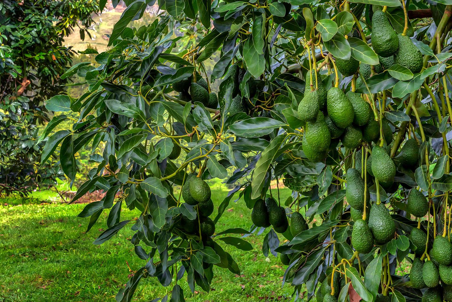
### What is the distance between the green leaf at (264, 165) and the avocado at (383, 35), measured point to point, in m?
Best guess: 0.37 m.

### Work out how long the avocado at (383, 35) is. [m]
Maybe 0.10 m.

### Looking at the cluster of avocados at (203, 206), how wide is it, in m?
0.09 m

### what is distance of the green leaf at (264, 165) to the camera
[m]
It's about 1.25 m away.

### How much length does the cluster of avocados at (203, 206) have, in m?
Best guess, 0.20 m.

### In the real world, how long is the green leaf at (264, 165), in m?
Estimated 0.15 m.

